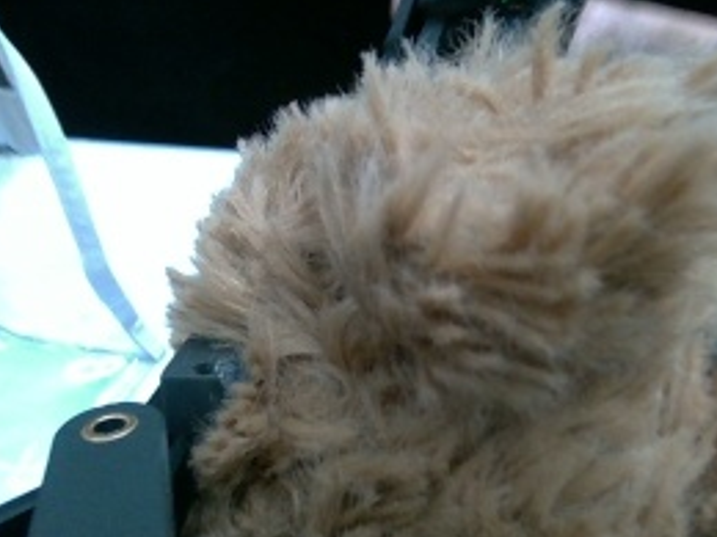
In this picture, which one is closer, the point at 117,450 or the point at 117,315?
the point at 117,450

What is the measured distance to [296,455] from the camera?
0.232 ft

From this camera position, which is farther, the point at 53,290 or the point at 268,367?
the point at 53,290

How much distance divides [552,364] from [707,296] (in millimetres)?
20

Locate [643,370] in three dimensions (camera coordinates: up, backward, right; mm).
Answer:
(-11, -64, 32)

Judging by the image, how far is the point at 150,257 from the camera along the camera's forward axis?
423mm

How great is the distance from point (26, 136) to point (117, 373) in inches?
5.79

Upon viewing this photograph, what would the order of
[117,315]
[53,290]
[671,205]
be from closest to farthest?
[671,205] → [117,315] → [53,290]

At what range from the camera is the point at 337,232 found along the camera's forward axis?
7.4cm

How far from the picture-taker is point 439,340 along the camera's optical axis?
0.065 metres

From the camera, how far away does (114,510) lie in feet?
0.202

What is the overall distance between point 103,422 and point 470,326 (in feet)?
0.155

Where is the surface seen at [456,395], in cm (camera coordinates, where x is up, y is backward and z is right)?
(-1.4, -6.6, 1.1)

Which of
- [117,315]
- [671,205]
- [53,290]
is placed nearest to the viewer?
[671,205]

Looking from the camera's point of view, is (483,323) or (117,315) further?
(117,315)

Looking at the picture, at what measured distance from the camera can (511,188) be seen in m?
0.065

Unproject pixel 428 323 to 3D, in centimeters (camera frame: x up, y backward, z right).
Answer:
(-0.6, -6.6, 0.8)

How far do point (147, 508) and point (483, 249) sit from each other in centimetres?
4.4

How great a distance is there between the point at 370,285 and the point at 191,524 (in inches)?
1.42

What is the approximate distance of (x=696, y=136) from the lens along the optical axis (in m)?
0.063

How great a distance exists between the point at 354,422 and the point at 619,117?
0.153 feet

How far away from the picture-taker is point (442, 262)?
6.6cm

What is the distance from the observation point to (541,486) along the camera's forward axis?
0.064 metres
